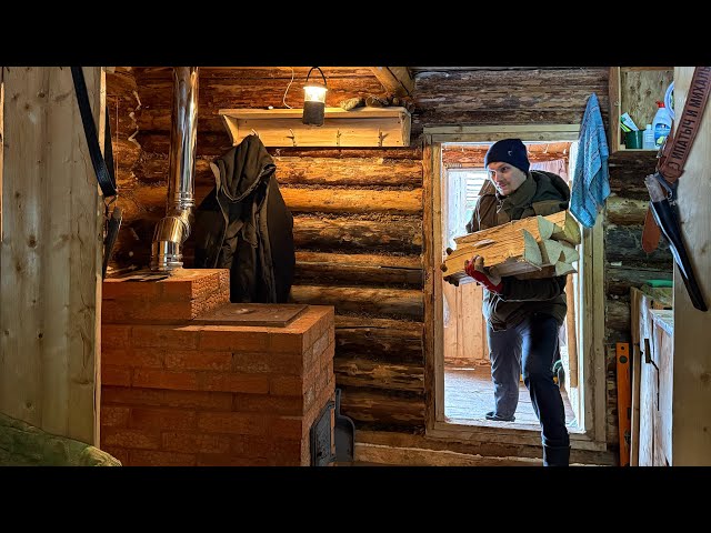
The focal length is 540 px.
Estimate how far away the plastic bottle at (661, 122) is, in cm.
383.4
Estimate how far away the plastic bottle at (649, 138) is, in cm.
387.5
